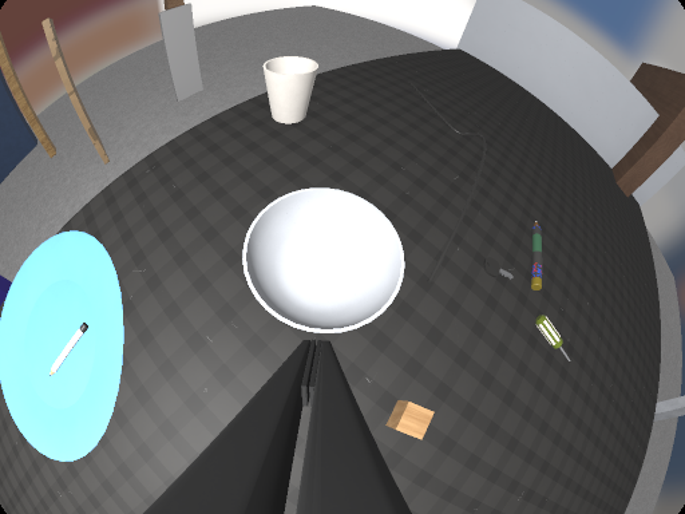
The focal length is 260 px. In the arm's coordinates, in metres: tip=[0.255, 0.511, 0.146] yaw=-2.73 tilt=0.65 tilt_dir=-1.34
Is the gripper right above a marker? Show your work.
Marker: at (537, 259)
Where the gripper would land if lowered vertically: (309, 363)
Gap right in the picture ≈ 0.291 m
Gap up in the picture ≈ 0.116 m
Picture right, in the arm's axes = (cos(yaw), sin(yaw)) = (cos(-2.73), sin(-2.73)) = (-0.916, -0.400)
Picture up, in the arm's axes = (-sin(yaw), cos(yaw)) = (0.400, -0.916)
Move = gap right · picture right + gap up · picture up = 0.291 · (-0.916, -0.400) + 0.116 · (0.400, -0.916) = (-0.220, -0.223) m
Target = tip + move = (0.255, 0.511) + (-0.220, -0.223) = (0.035, 0.288) m
Distance to move = √((-0.220)² + (-0.223)²) = 0.313 m
Lined up (within 0.02 m)? 0.313 ≥ 0.02, so no
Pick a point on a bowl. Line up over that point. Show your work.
Bowl: at (323, 260)
Where the gripper would land if lowered vertically: (309, 363)
Gap right in the picture ≈ 0.008 m
Gap up in the picture ≈ 0.096 m
Picture right, in the arm's axes = (cos(yaw), sin(yaw)) = (cos(-2.73), sin(-2.73)) = (-0.916, -0.400)
Picture up, in the arm's axes = (-sin(yaw), cos(yaw)) = (0.400, -0.916)
Move = gap right · picture right + gap up · picture up = 0.008 · (-0.916, -0.400) + 0.096 · (0.400, -0.916) = (0.031, -0.091) m
Target = tip + move = (0.255, 0.511) + (0.031, -0.091) = (0.286, 0.420) m
Distance to move = √(0.031² + (-0.091)²) = 0.096 m
Lined up before moving (within 0.02 m)? 0.096 ≥ 0.02, so no
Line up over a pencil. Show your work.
Pencil: at (68, 348)
Where the gripper would land if lowered vertically: (309, 363)
Gap right in the picture ≈ -0.254 m
Gap up in the picture ≈ -0.032 m (as if seen from straight overhead; perspective puts the point's pixel above the landing spot)
Picture right, in the arm's axes = (cos(yaw), sin(yaw)) = (cos(-2.73), sin(-2.73)) = (-0.916, -0.400)
Picture up, in the arm's axes = (-sin(yaw), cos(yaw)) = (0.400, -0.916)
Move = gap right · picture right + gap up · picture up = -0.254 · (-0.916, -0.400) + (-0.032) · (0.400, -0.916) = (0.220, 0.131) m
Target = tip + move = (0.255, 0.511) + (0.220, 0.131) = (0.475, 0.642) m
Distance to move = √(0.220² + 0.131²) = 0.256 m
Lined up before moving (within 0.02 m)? 0.256 ≥ 0.02, so no
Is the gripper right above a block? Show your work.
Block: at (410, 419)
Where the gripper would land if lowered vertically: (309, 363)
Gap right in the picture ≈ 0.078 m
Gap up in the picture ≈ -0.048 m
Picture right, in the arm's axes = (cos(yaw), sin(yaw)) = (cos(-2.73), sin(-2.73)) = (-0.916, -0.400)
Picture up, in the arm's axes = (-sin(yaw), cos(yaw)) = (0.400, -0.916)
Move = gap right · picture right + gap up · picture up = 0.078 · (-0.916, -0.400) + (-0.048) · (0.400, -0.916) = (-0.091, 0.013) m
Target = tip + move = (0.255, 0.511) + (-0.091, 0.013) = (0.164, 0.524) m
Distance to move = √((-0.091)² + 0.013²) = 0.092 m
Lined up (within 0.02 m)? 0.092 ≥ 0.02, so no
